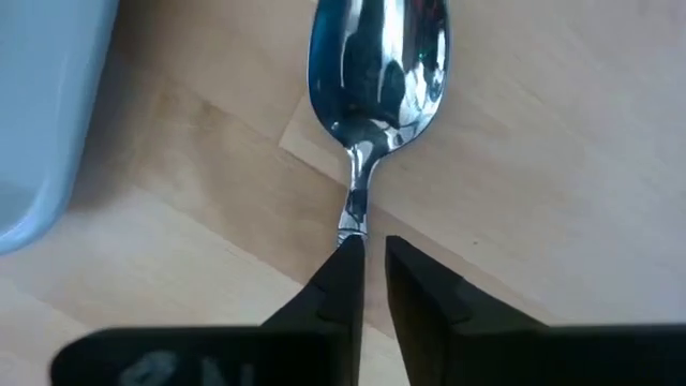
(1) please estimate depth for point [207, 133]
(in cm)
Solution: 13.1
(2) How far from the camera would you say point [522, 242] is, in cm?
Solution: 12.3
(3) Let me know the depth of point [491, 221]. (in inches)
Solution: 4.8
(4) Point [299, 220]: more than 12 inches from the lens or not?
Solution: nope
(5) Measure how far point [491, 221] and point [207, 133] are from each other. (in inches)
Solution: 4.3
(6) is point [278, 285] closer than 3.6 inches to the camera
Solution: nope
